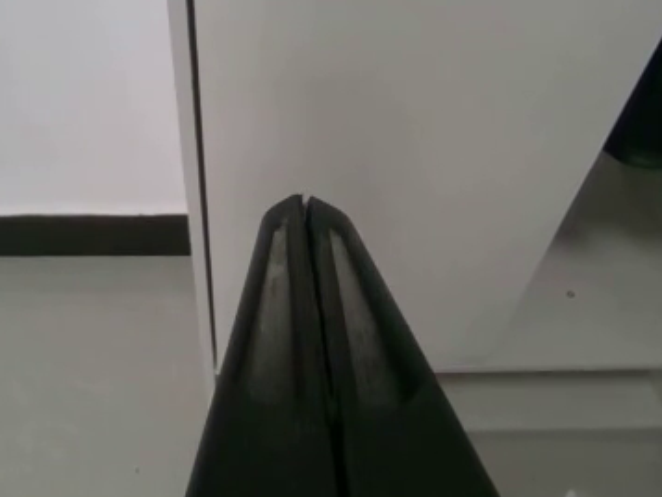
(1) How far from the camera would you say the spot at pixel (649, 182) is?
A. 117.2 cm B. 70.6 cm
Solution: B.
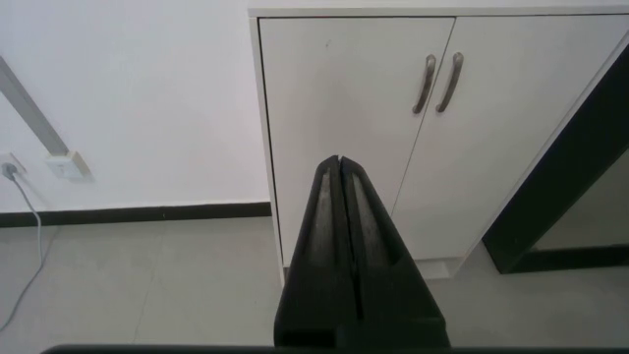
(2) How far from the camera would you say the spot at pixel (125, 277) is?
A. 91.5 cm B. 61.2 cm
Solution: A.
